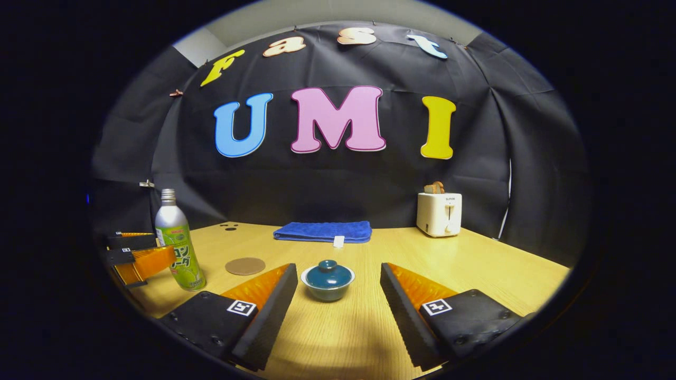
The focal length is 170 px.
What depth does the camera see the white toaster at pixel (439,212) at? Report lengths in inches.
About 19.4 inches.
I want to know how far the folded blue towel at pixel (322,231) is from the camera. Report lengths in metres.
Somewhere near 0.614 metres.
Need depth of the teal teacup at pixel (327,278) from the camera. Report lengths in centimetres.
Maybe 21.2 centimetres.
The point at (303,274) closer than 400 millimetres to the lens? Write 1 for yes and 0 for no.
1
